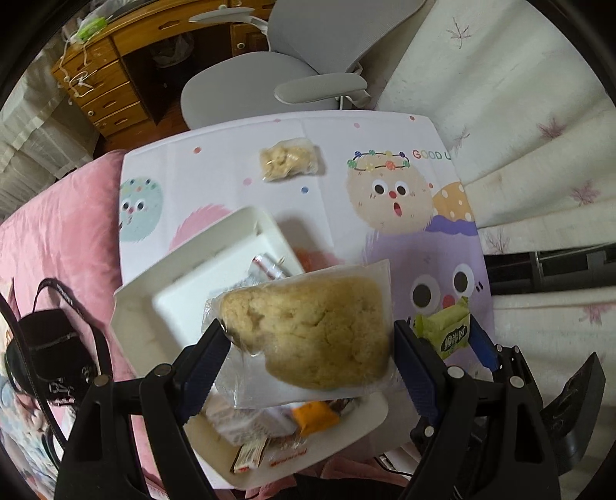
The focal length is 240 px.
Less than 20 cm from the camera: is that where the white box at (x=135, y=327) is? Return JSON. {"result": false}
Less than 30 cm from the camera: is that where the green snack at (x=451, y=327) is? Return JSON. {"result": true}
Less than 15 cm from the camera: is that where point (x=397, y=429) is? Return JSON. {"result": false}
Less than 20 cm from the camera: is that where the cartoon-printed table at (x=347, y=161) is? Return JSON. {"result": false}
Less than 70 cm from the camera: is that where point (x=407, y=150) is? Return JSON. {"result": true}
